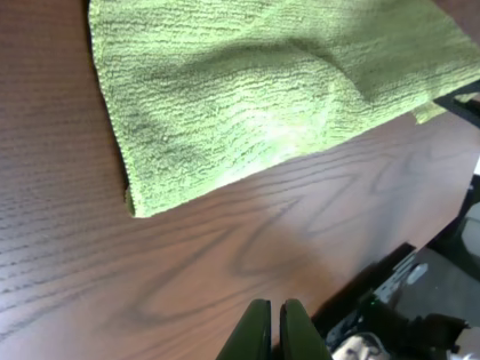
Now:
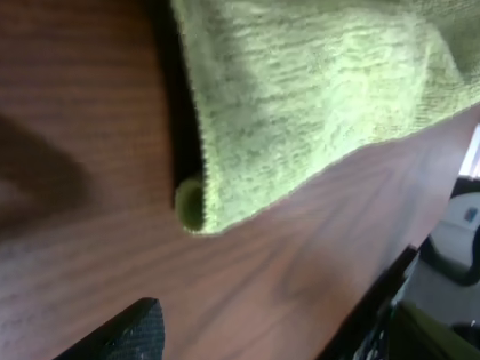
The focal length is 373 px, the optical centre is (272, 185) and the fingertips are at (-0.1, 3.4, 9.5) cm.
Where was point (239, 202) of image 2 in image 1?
[158, 199]
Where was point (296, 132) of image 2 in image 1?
[201, 154]
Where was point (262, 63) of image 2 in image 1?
[170, 114]
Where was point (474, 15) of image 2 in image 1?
[381, 57]
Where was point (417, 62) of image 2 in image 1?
[319, 98]
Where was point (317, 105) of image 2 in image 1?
[216, 137]
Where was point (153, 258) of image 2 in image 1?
[112, 232]
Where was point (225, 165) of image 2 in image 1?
[142, 177]
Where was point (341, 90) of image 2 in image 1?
[249, 123]
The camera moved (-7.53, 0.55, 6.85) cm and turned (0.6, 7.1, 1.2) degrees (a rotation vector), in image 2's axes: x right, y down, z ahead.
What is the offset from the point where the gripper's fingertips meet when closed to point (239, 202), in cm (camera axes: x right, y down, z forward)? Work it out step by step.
Same point in image 1: (158, 199)
Lens distortion: small
Without the rotation = (158, 199) rotated by (-0.6, -7.1, -1.2) degrees = (106, 207)
Disparity in x = 106 - 239 = -133 px
Pixels from centre = 106 - 272 = -166 px
Depth = (focal length * move right - pixels from centre * move ahead) / disparity = (373 * (-7.53) - (-166) * 6.85) / (-133) = (-2808.69 - (-1137.1)) / (-133) = -1671.59 / (-133) = 12.6 cm
Right of the camera = (x - centre x) * depth / focal length = (239 - 272) * 12.6 / 373 = -1.1 cm
Down from the camera = (y - centre y) * depth / focal length = (202 - 185) * 12.6 / 373 = 0.6 cm
Offset = (right, down, depth) - fingertips = (-1.1, 0.6, 12.6) - (-0.1, 3.4, 9.5) = (-1.0, -2.8, 3.1) cm
Between the fingers? no
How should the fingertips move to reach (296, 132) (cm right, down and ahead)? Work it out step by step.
Same point in image 1: (201, 154)
Lens distortion: small
Without the rotation = (201, 154) rotated by (-0.6, -7.1, -1.2) degrees = (151, 159)
Disparity in x = 151 - 296 = -145 px
Pixels from centre = 151 - 272 = -121 px
Depth = (focal length * move right - pixels from centre * move ahead) / disparity = (373 * (-7.53) - (-121) * 6.85) / (-145) = (-2808.69 - (-828.85)) / (-145) = -1979.84 / (-145) = 13.7 cm
Right of the camera = (x - centre x) * depth / focal length = (296 - 272) * 13.7 / 373 = 0.9 cm
Down from the camera = (y - centre y) * depth / focal length = (132 - 185) * 13.7 / 373 = -1.9 cm
Offset = (right, down, depth) - fingertips = (0.9, -1.9, 13.7) - (-0.1, 3.4, 9.5) = (1.0, -5.3, 4.2) cm
Between the fingers? no
